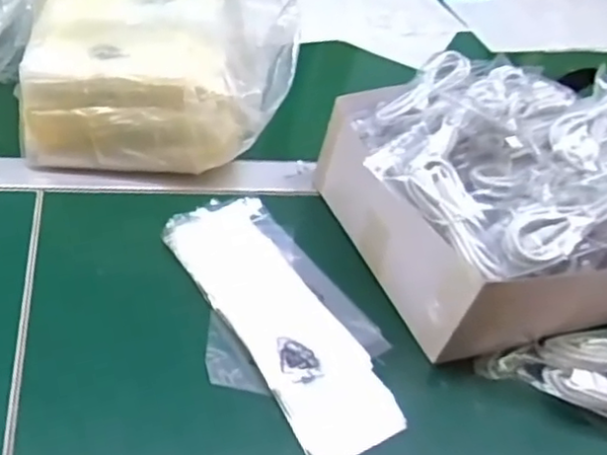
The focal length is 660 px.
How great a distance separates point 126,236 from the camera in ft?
1.715

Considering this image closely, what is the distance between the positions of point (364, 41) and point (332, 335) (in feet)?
1.473

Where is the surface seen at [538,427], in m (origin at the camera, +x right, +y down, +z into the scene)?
(0.148, 0.130, 0.493)

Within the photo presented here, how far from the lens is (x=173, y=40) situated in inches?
20.62

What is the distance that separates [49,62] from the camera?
50.1 centimetres

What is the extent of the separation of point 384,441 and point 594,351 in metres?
0.169

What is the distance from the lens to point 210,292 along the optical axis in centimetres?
50.0

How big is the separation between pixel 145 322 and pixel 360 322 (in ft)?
0.534

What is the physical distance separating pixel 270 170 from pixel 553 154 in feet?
0.782

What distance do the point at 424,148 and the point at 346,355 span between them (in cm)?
15.8

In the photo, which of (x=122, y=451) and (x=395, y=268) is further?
(x=395, y=268)

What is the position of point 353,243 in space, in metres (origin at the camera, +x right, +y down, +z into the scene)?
(0.038, 0.012, 0.579)

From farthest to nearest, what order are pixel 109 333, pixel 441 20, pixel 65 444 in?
pixel 441 20
pixel 109 333
pixel 65 444

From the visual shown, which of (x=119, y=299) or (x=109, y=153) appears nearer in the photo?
(x=119, y=299)

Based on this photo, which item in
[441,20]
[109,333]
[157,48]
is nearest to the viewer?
[109,333]

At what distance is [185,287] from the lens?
501 mm

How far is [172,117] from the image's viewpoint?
0.537m

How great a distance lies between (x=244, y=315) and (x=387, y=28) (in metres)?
0.498

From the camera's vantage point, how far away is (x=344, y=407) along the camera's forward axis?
1.513ft

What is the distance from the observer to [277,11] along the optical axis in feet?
1.839

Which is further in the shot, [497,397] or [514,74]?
[514,74]

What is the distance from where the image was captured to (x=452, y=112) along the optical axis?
52.1 cm

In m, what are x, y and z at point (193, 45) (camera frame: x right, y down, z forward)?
(-0.089, -0.148, 0.521)
